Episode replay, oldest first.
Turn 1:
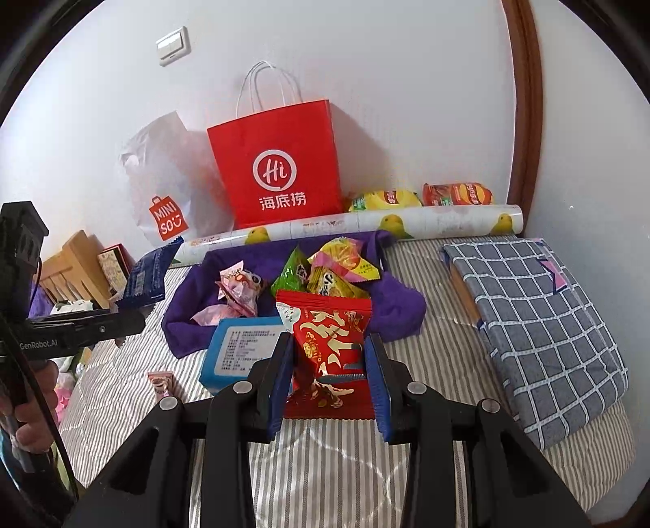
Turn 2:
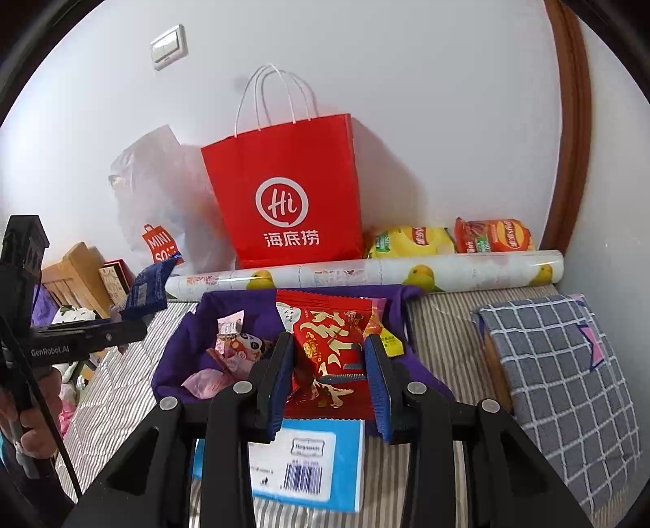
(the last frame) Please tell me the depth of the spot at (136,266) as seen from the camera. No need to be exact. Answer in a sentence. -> The z-distance from the camera to the spot at (136,266) is 654 millimeters.
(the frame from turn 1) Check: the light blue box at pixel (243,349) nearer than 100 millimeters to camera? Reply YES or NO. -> NO
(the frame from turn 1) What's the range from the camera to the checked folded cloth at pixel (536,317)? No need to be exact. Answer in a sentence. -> The image puts the checked folded cloth at pixel (536,317) at a depth of 244 millimeters.
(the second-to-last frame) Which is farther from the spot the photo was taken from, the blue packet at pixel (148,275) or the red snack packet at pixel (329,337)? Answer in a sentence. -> Comparing the blue packet at pixel (148,275) with the red snack packet at pixel (329,337), the object at greater depth is the blue packet.
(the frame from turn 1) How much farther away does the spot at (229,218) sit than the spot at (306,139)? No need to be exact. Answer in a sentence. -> The camera's distance to the spot at (229,218) is greater than its distance to the spot at (306,139) by 130 millimeters.
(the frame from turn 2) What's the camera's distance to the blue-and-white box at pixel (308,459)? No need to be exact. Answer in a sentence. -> By my estimate, the blue-and-white box at pixel (308,459) is 164 millimeters from the camera.
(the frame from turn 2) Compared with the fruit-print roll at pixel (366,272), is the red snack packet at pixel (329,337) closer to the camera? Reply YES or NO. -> YES
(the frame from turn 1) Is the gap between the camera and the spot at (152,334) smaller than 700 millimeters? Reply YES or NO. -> YES
